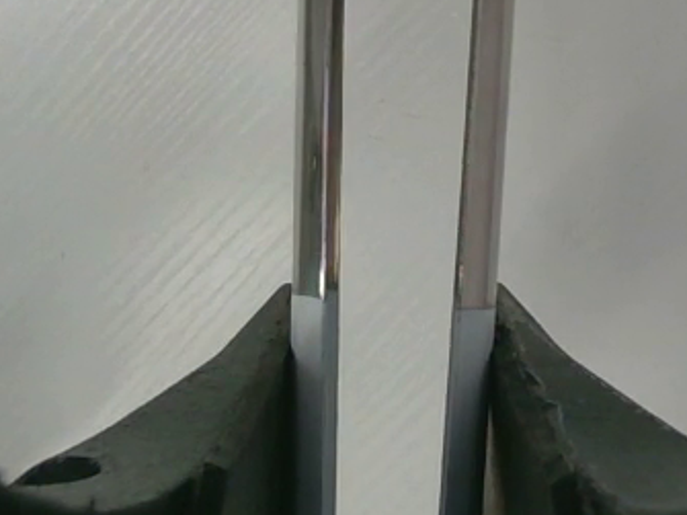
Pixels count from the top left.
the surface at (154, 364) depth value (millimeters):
278
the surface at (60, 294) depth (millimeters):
272
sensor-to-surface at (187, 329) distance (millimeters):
273
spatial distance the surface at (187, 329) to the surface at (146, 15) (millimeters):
93
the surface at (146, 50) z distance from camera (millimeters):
242
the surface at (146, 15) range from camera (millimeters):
238
